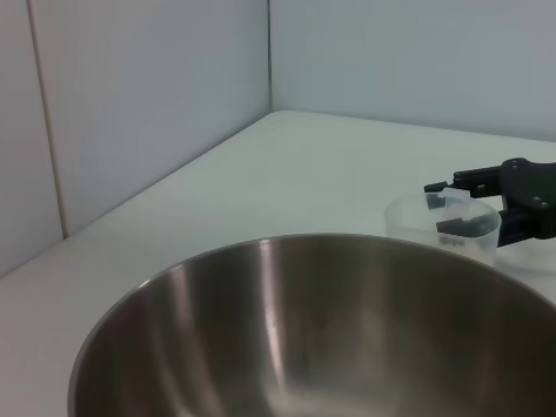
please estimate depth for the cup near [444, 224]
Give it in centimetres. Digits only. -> 49.3
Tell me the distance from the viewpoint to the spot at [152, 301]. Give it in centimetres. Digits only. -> 36.1
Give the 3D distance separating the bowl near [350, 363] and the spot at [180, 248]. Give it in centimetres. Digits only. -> 21.8
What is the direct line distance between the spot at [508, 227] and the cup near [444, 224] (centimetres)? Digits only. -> 4.3
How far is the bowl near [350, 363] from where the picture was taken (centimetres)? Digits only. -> 40.4
